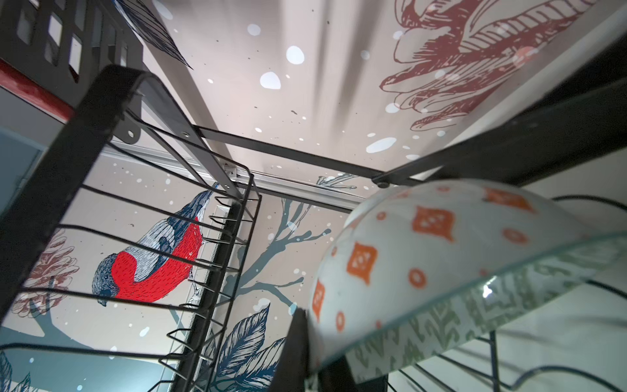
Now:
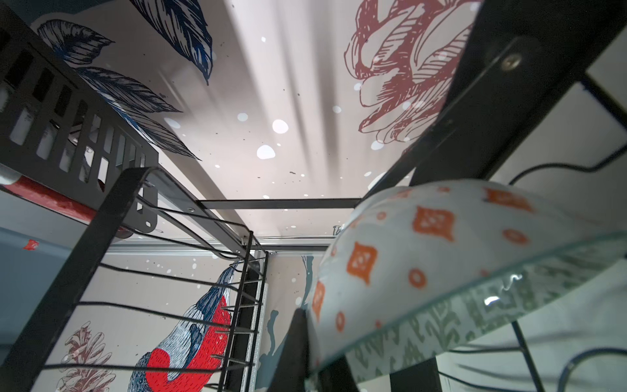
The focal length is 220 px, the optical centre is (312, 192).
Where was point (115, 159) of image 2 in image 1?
[91, 40]
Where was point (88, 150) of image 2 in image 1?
[54, 19]
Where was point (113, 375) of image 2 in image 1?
[76, 267]
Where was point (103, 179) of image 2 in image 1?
[76, 67]
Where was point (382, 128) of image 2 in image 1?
[405, 91]
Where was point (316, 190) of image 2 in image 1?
[314, 137]
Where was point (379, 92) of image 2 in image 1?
[418, 50]
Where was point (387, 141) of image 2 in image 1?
[403, 107]
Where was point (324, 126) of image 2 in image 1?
[344, 70]
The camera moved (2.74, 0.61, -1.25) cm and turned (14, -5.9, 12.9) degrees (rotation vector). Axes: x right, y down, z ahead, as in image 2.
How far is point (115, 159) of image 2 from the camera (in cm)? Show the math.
Match in image 1: (91, 40)
Lens distortion: small, but non-square pixels can throw off triangulation
Depth by eye ≈ 21.6 cm
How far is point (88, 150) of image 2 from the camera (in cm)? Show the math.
Match in image 1: (54, 19)
Lens distortion: small, but non-square pixels can throw off triangulation
Depth by eye ≈ 19.6 cm
